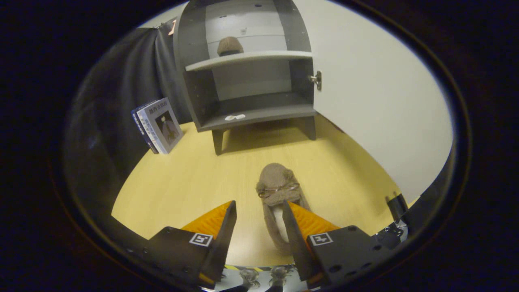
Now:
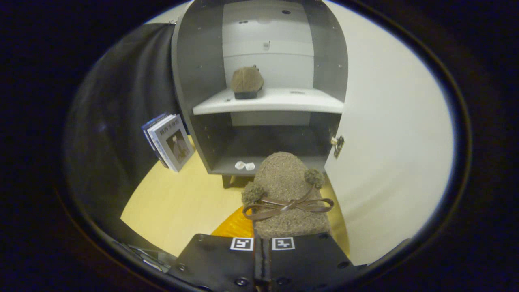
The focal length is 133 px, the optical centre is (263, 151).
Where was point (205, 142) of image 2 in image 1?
[195, 100]
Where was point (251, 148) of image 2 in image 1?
[239, 109]
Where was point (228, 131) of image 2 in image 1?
[216, 104]
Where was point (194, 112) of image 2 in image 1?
[186, 68]
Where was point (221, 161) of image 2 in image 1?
[212, 119]
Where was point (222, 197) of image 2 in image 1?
[215, 163]
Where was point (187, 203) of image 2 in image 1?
[178, 177]
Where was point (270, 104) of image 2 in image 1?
[251, 54]
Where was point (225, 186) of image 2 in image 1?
[217, 153]
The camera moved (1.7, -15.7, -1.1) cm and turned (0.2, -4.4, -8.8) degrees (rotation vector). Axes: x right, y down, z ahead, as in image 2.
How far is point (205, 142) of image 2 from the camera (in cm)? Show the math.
In image 1: (195, 100)
Lens distortion: too large to triangulate
Depth ≈ 32.1 cm
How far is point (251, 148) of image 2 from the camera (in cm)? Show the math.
In image 1: (239, 109)
Lens distortion: too large to triangulate
Depth ≈ 43.8 cm
